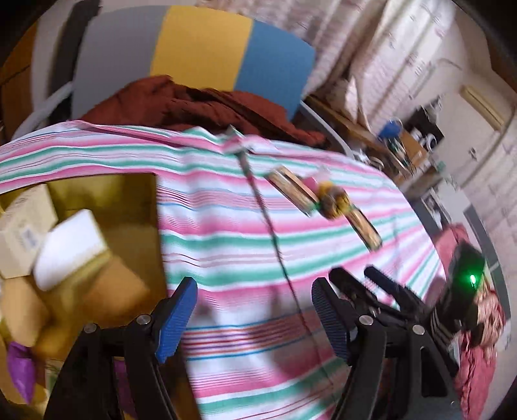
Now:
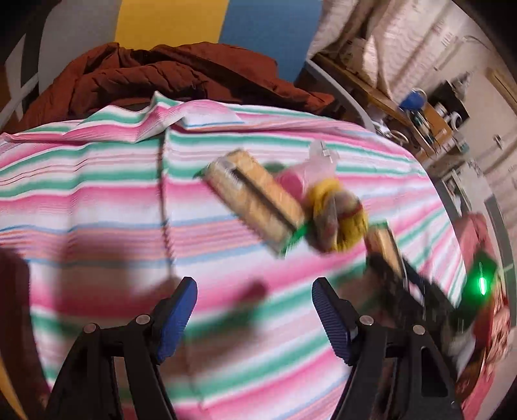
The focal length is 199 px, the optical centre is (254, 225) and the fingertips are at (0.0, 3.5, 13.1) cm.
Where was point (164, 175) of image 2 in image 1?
[251, 174]
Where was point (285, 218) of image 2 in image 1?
[310, 197]
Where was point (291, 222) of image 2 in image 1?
[313, 199]
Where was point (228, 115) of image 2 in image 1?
[271, 147]
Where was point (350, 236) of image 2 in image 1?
[341, 207]
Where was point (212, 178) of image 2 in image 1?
[272, 178]
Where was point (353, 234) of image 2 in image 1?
[343, 205]
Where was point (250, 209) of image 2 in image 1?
[293, 192]
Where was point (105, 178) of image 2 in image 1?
[212, 169]
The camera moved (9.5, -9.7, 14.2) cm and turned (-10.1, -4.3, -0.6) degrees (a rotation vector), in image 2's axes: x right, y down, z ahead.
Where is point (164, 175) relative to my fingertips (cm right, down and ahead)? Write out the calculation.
Same point in image 1: (251, 174)
Lens distortion: too large to triangulate
Depth ~ 15.0 cm
Right of the camera ~ -7.4 cm
Down from the camera ~ -4.2 cm
From the fingertips = (right, down, depth) - fingertips = (-7.4, -4.2, 15.0) - (0.0, 3.5, 13.1) = (-7.4, -7.7, 1.9) cm
Is that point where the fingertips would close? no
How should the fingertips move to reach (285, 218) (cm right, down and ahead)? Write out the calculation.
Same point in image 1: (310, 197)
Lens distortion: small
With the camera's turn undone = (310, 197) rotated by (10.1, 4.3, 0.6) degrees = (330, 159)
Disparity in y = 159 - 218 = -59 px
Pixels from centre = 159 - 225 = -66 px
Depth = (focal length * move down - pixels from centre * move ahead) / disparity = (199 * (-9.7) - (-66) * 14.2) / (-59) = (-1930.3 - (-937.2)) / (-59) = -993.1 / (-59) = 16.8 cm
Right of the camera = (x - centre x) * depth / focal length = (285 - 254) * 16.8 / 199 = 2.6 cm
Down from the camera = (y - centre y) * depth / focal length = (218 - 225) * 16.8 / 199 = -0.6 cm
From the fingertips = (right, down, depth) - fingertips = (2.6, -0.6, 16.8) - (0.0, 3.5, 13.1) = (2.6, -4.1, 3.7) cm
Is that point where the fingertips would close? no
